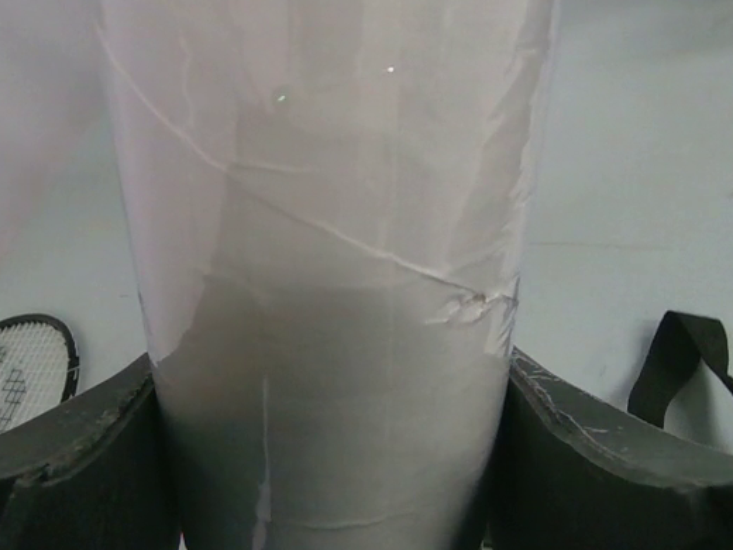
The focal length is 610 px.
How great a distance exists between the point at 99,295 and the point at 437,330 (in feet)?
1.496

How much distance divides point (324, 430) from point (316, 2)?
0.050 metres

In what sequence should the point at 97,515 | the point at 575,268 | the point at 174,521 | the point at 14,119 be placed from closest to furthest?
the point at 97,515, the point at 174,521, the point at 575,268, the point at 14,119

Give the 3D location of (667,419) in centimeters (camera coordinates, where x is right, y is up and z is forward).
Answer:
(11.3, -5.4, 23.1)

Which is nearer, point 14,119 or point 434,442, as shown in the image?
point 434,442

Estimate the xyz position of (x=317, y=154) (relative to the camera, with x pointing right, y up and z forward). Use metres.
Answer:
(-0.005, 0.012, 0.062)

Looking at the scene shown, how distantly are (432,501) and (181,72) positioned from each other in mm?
66

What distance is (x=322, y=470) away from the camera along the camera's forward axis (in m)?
0.079

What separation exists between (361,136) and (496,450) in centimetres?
7.4

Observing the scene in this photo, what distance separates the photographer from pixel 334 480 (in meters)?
0.080

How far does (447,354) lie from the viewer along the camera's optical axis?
0.078 metres

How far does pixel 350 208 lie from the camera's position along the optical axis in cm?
6.5

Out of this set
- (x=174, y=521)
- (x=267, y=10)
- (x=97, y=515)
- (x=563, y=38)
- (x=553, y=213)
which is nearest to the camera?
(x=267, y=10)

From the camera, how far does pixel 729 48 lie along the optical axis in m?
0.313

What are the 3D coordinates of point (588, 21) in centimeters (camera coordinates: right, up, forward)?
(13.7, 15.6, 37.3)

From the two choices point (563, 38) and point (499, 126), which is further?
point (563, 38)

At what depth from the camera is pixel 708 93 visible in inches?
12.00

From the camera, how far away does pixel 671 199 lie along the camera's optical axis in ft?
0.931

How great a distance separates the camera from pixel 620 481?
0.220ft

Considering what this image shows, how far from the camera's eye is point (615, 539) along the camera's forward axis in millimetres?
68

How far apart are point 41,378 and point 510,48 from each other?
472 mm

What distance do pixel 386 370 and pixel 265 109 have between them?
1.34 inches

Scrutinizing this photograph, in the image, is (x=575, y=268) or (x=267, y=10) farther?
(x=575, y=268)
